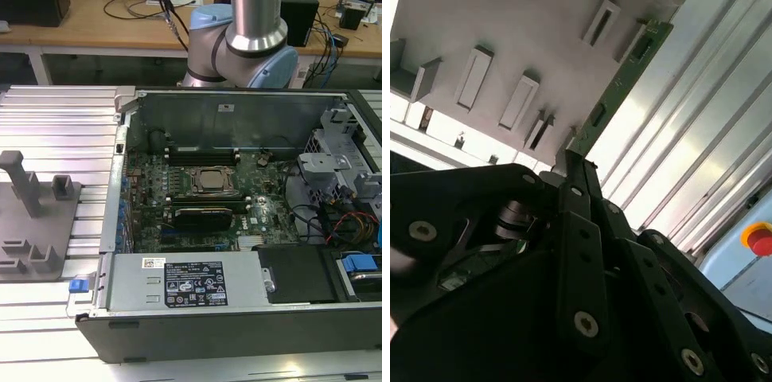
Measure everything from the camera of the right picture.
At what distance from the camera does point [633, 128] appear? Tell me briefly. Maybe 33.1 centimetres.
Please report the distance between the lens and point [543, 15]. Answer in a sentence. I'd estimate 26.4 centimetres.
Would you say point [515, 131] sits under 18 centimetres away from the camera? no
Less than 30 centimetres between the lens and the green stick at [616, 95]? yes
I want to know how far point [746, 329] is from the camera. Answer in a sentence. It's roughly 9.6 centimetres from the lens.
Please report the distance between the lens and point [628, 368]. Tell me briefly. Somewhere near 7.1 centimetres.
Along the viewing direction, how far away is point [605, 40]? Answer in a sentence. That's 27.9 centimetres.
